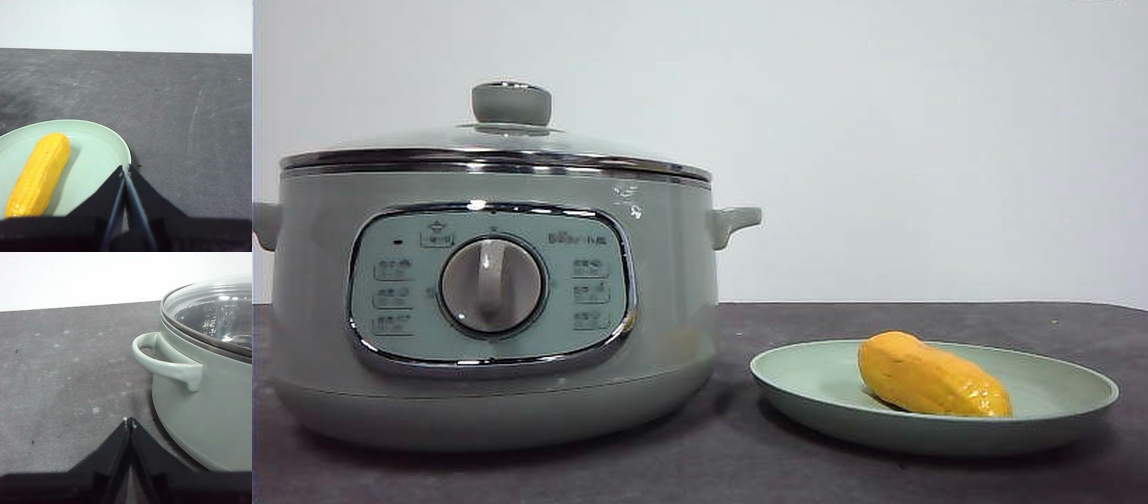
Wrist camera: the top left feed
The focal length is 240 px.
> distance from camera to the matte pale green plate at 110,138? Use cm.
33.6 cm
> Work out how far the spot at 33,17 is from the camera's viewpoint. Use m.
0.762 m
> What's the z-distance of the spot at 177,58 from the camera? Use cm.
69.3 cm
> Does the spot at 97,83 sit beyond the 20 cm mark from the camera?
Yes
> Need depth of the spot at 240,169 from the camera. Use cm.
30.5 cm
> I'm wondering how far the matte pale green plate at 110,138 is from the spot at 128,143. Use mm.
36 mm
